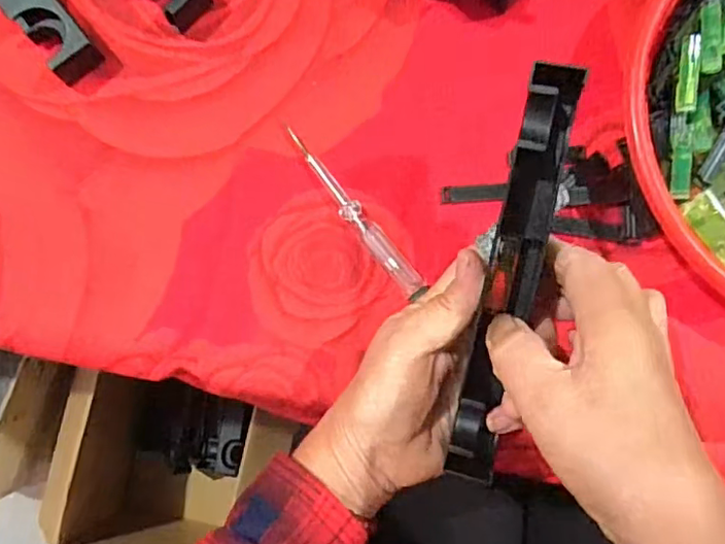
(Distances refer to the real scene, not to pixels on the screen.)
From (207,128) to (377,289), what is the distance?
14.4 centimetres

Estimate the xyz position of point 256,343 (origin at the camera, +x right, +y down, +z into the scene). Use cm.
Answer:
(-6.2, 4.2, 35.9)

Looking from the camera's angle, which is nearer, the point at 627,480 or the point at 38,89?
the point at 627,480

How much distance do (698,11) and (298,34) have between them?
0.23 metres

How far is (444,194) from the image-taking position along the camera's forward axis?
0.37 meters

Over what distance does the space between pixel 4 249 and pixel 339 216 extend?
208 mm

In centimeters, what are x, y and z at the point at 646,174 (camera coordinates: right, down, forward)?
(15.5, -5.3, 33.6)

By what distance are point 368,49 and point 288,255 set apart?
0.449 feet

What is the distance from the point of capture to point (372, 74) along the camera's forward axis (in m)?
0.38

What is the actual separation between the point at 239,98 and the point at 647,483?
0.30 metres

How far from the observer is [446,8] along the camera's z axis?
381 mm

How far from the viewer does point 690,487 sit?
0.22 metres

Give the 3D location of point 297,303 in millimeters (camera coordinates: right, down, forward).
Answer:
(-38, 18, 361)

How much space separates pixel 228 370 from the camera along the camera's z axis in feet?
1.18

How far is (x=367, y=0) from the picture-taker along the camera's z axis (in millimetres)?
382

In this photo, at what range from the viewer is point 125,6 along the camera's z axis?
1.286ft

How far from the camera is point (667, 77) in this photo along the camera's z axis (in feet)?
1.12

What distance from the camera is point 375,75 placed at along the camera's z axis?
379mm

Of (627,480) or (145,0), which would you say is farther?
(145,0)

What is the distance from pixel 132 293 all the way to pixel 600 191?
0.29 metres
